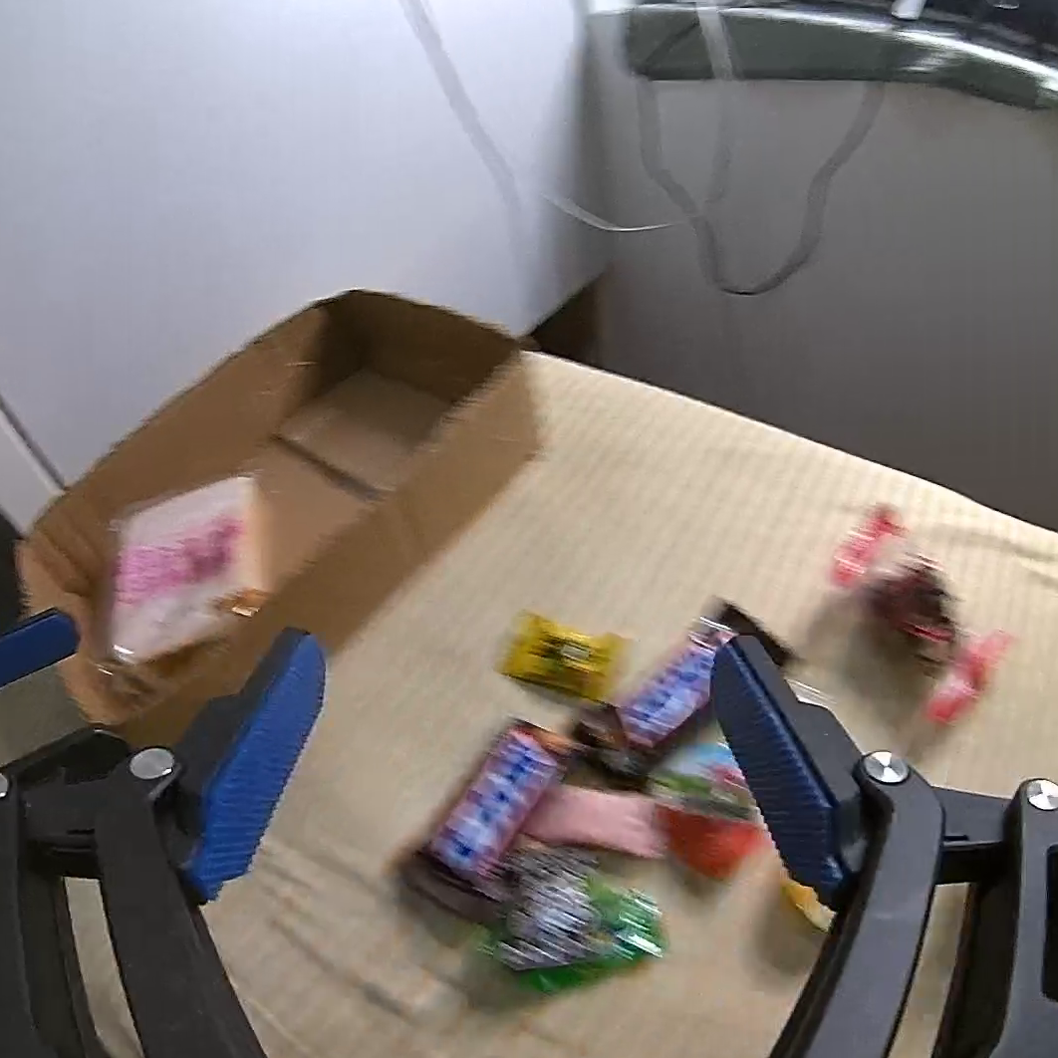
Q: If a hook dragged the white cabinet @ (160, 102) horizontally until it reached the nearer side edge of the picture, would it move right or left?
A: Left
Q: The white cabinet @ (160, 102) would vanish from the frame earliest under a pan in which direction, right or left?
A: Right
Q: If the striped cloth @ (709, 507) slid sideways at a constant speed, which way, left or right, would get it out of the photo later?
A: Left
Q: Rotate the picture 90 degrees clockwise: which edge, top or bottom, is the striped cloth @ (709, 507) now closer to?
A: Bottom
